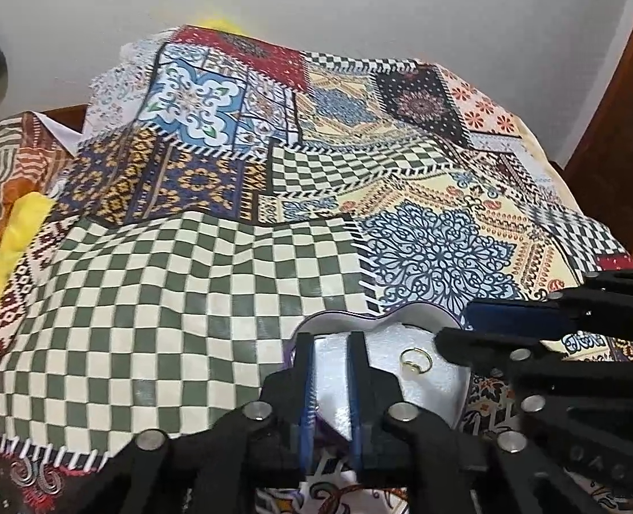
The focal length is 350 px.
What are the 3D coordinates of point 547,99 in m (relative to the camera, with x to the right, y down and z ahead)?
(1.276, -0.884, 1.501)

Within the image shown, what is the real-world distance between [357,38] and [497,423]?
1.386 metres

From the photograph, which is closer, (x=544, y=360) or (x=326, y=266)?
(x=544, y=360)

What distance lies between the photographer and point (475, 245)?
0.264 meters

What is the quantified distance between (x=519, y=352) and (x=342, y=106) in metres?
0.529

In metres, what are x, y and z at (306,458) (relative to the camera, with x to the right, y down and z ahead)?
(-0.003, 0.045, 0.068)

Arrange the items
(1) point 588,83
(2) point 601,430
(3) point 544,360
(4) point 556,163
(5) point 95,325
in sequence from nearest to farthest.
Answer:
1. (2) point 601,430
2. (3) point 544,360
3. (5) point 95,325
4. (1) point 588,83
5. (4) point 556,163

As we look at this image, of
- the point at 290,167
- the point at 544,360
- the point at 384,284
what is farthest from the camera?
the point at 290,167

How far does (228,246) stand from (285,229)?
0.167 feet

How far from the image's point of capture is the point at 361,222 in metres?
0.281

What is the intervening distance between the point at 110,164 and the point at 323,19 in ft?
3.706

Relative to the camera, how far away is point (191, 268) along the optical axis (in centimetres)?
22.3

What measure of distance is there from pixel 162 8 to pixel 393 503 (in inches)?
54.79

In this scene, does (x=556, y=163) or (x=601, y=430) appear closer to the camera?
(x=601, y=430)

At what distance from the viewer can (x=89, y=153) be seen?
13.57 inches

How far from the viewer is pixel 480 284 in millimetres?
244

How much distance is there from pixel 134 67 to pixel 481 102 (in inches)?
24.59

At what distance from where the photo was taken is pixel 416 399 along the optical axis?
0.166 meters

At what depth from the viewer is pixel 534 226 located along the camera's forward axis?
0.871ft

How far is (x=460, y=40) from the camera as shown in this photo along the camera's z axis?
1216 mm

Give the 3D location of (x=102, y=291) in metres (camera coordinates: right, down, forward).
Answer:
(-0.135, 0.022, 0.191)

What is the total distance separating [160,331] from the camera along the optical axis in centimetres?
18.2

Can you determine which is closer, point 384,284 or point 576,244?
point 384,284
